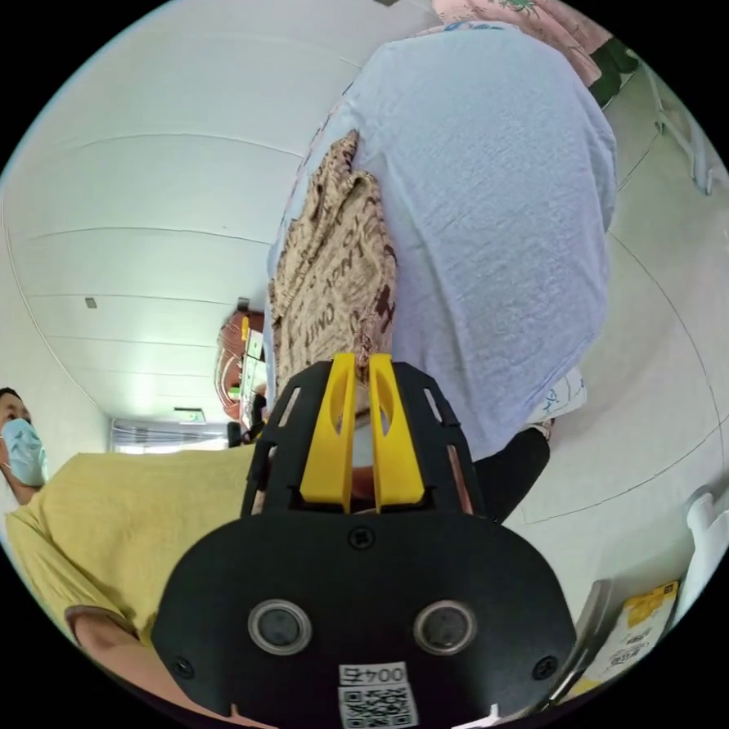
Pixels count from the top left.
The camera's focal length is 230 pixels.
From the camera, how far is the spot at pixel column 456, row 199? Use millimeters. The camera is 178 mm from the spot at pixel column 456, row 199.
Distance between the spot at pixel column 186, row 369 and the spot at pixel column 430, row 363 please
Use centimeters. Close to 256 cm.
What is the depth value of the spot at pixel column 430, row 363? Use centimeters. The spot at pixel column 430, row 363 sits about 21 cm away.
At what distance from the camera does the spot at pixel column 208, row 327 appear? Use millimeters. Approximately 1633 mm.
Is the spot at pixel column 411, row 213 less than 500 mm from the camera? yes
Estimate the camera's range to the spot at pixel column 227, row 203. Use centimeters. Close to 94 cm.
